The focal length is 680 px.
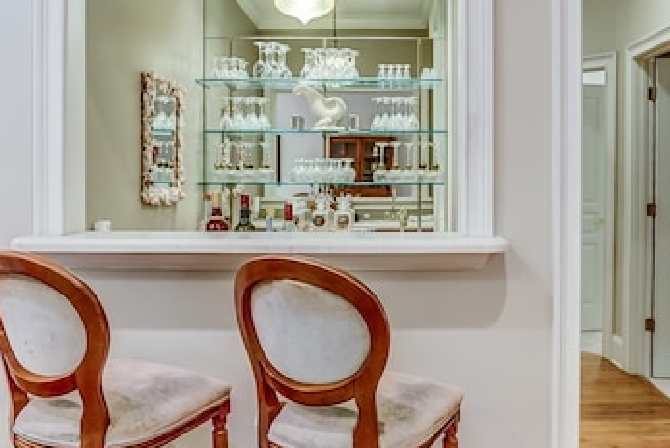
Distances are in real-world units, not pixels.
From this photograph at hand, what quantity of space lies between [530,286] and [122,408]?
1.17 m

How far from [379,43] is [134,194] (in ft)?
6.82

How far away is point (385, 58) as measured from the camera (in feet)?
14.3

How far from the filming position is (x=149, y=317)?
2.13 metres

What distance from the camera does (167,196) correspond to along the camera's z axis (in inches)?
144

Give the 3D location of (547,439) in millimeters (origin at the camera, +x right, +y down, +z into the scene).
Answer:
(647, 653, 2034)

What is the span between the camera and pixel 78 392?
1.66 metres

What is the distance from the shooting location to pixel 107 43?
296 centimetres

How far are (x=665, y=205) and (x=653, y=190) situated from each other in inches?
4.9

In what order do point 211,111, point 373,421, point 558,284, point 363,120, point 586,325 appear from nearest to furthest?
point 373,421, point 558,284, point 363,120, point 211,111, point 586,325

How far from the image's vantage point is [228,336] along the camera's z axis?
2104 millimetres

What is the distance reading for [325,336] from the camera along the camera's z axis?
1.47 metres

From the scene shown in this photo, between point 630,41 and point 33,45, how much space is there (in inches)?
142

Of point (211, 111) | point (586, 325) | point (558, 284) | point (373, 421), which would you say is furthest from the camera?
point (586, 325)

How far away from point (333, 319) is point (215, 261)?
700 mm

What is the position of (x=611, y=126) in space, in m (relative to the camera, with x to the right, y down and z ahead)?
(1.95, -0.69, 4.60)

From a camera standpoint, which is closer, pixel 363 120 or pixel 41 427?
pixel 41 427

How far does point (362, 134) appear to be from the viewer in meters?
3.17

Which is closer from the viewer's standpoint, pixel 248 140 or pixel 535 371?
pixel 535 371

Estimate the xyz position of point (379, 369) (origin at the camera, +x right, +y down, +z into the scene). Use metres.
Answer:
(0.10, 0.31, 1.46)

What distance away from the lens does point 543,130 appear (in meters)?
1.99

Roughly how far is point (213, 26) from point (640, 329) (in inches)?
139

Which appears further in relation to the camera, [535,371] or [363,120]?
[363,120]
